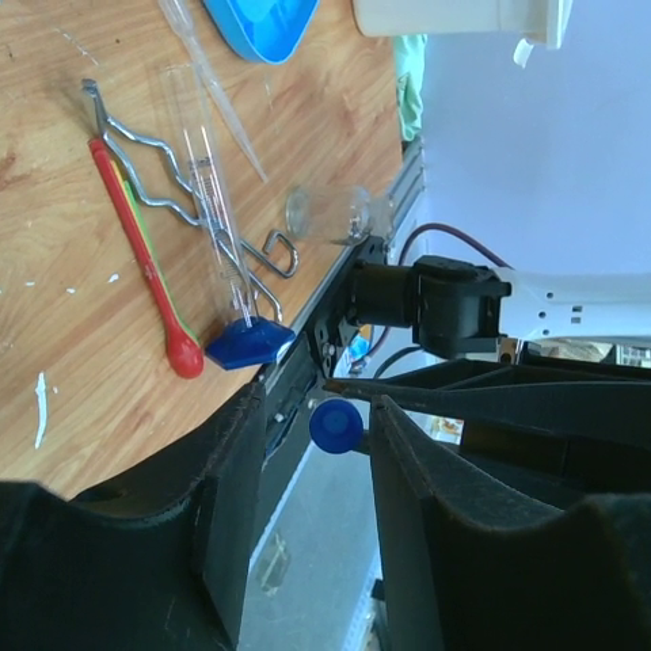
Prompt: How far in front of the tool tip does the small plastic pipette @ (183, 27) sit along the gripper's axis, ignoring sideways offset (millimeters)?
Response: about 222 millimeters

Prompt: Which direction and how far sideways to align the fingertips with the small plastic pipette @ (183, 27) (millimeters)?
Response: left 76 millimeters

